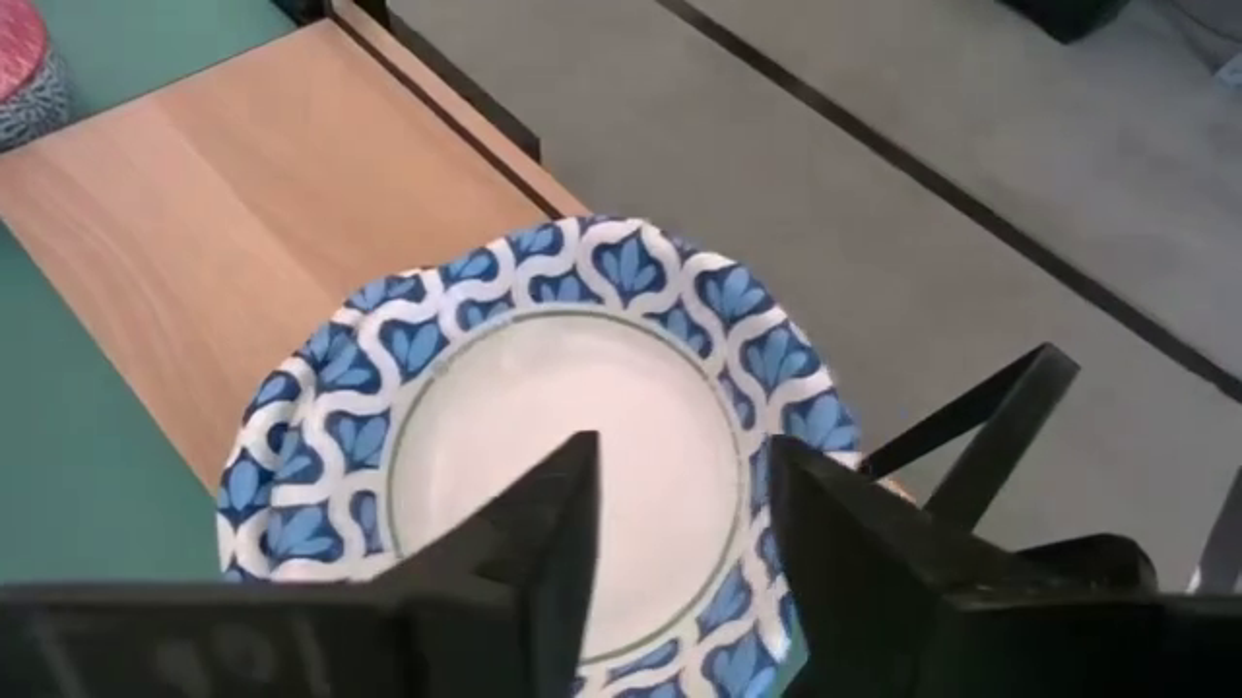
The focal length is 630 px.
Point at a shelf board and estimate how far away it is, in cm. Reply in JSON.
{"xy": [251, 175], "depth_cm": 35.2}
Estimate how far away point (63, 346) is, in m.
0.337
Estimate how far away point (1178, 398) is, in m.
1.458
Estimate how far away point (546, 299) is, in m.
0.261
